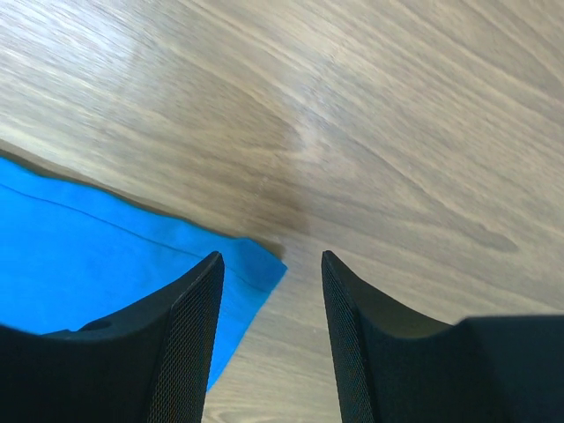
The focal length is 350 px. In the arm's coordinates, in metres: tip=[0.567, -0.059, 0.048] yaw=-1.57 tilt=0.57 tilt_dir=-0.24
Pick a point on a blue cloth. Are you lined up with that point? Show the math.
Blue cloth: at (83, 253)
Spot straight below the gripper: (265, 237)
Offset right in the picture ≈ -0.087 m
Offset up in the picture ≈ -0.002 m
Picture right, in the arm's axes = (cos(yaw), sin(yaw)) = (cos(-1.57), sin(-1.57)) = (0.001, -1.000)
Picture up, in the arm's axes = (-sin(yaw), cos(yaw)) = (1.000, 0.001)
Move = offset right × picture right + offset up × picture up = -0.087 × (0.001, -1.000) + (-0.002) × (1.000, 0.001) = (-0.002, 0.087) m
New position = tip + move = (0.567, -0.059) + (-0.002, 0.087) = (0.565, 0.028) m
Length of the move = √((-0.002)² + 0.087²) = 0.087 m
Lined up (within 0.02 m)? 0.087 ≥ 0.02, so no
